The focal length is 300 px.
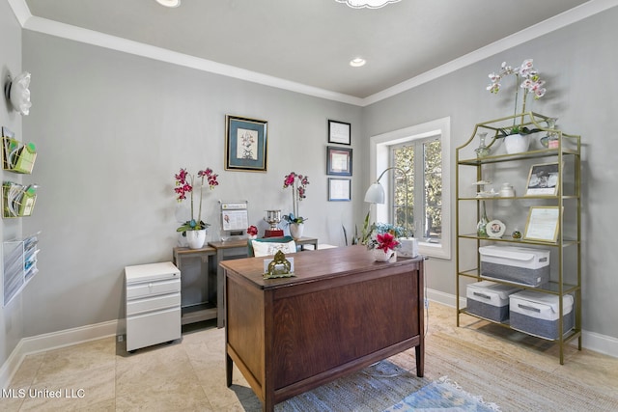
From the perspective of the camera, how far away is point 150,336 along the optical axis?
8.14 feet

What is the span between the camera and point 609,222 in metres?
2.34

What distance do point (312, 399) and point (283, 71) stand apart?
323 centimetres

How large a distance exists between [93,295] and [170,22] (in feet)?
8.14

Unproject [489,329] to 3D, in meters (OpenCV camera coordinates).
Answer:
(1.69, 1.16, 2.84)

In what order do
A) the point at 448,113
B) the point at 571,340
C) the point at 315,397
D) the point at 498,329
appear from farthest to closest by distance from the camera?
the point at 448,113 → the point at 498,329 → the point at 571,340 → the point at 315,397

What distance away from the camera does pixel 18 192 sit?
2.08 meters

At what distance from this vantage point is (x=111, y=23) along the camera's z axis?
2.54 metres

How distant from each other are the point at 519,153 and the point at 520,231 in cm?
76

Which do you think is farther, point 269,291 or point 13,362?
point 13,362

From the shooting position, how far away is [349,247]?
2.53 metres

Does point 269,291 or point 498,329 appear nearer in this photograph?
point 269,291

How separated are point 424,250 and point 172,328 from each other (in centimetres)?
287

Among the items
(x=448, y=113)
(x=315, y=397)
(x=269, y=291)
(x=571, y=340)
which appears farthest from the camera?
(x=448, y=113)

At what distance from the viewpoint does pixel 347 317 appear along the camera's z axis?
1766mm

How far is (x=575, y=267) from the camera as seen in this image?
8.23 ft

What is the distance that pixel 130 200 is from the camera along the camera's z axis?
9.39 ft

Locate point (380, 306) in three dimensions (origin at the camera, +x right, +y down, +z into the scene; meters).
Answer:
(0.46, 0.64, 1.91)

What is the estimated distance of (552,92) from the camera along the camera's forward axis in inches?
103

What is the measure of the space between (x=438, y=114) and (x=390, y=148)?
0.95m

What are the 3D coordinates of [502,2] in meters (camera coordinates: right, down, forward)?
(1.47, -1.54, 2.29)

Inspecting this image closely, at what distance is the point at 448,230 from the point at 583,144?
1.39 meters

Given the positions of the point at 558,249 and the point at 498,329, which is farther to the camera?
the point at 498,329
